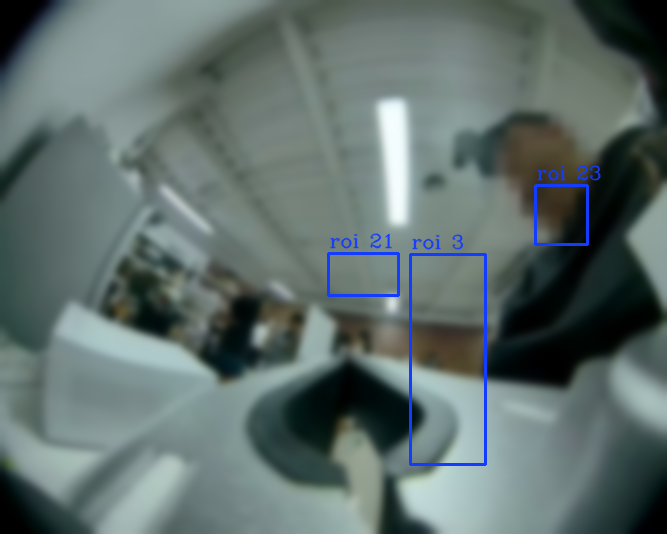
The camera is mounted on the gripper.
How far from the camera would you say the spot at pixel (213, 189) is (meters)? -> 2.2 m
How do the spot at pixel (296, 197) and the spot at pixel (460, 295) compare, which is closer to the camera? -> the spot at pixel (296, 197)
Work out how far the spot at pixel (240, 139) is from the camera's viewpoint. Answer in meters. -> 1.5 m
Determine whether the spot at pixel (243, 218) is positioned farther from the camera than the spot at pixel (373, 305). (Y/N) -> N
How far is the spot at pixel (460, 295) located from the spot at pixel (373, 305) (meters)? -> 2.3 m
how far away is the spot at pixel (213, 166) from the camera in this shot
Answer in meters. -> 1.7 m
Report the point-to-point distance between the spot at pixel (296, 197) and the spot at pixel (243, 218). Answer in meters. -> 1.3 m
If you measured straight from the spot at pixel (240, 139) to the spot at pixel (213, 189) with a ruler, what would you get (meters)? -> 1.1 m
